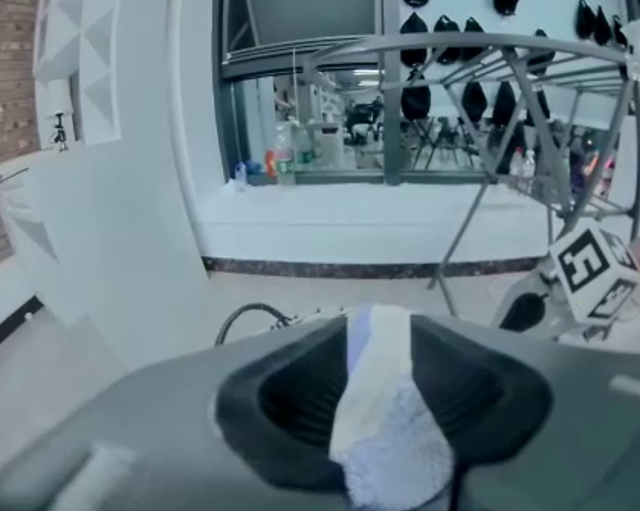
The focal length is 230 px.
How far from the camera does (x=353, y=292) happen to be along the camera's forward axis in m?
1.041

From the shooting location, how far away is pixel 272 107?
3.973ft

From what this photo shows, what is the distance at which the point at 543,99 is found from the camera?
0.663m

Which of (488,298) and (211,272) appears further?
(211,272)

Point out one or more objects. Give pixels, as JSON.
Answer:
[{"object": "garment", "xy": [384, 429]}]

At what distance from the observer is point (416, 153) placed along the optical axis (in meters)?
1.113

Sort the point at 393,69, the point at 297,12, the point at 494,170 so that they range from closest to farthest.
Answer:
the point at 494,170
the point at 393,69
the point at 297,12

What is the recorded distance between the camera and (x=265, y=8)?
2.934 ft

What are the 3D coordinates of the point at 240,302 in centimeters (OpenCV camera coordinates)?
(-36.2, 22.0, 108.5)

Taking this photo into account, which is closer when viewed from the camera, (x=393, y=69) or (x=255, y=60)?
(x=393, y=69)

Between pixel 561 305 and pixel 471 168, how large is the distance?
3.986ft

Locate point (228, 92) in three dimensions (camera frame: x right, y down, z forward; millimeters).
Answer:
(-549, -857, 1065)

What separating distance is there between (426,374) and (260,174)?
1.375m

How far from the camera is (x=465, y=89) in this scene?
78.2 cm

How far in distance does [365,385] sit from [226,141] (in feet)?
4.203

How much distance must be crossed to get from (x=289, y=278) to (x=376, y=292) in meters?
0.429

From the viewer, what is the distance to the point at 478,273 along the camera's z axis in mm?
959

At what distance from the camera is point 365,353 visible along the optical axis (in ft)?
1.360
